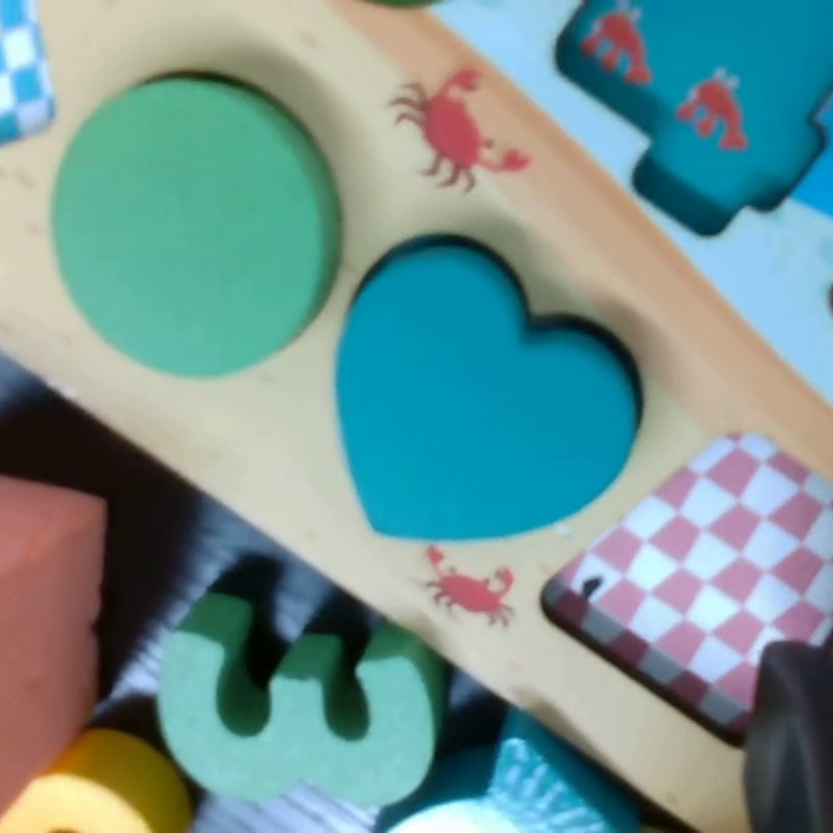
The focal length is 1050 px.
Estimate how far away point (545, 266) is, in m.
0.093
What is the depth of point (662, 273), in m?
0.092
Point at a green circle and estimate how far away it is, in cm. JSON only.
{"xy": [191, 228], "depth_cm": 9.3}
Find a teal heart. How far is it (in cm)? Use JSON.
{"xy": [467, 400], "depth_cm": 9.5}
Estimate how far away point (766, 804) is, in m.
0.107
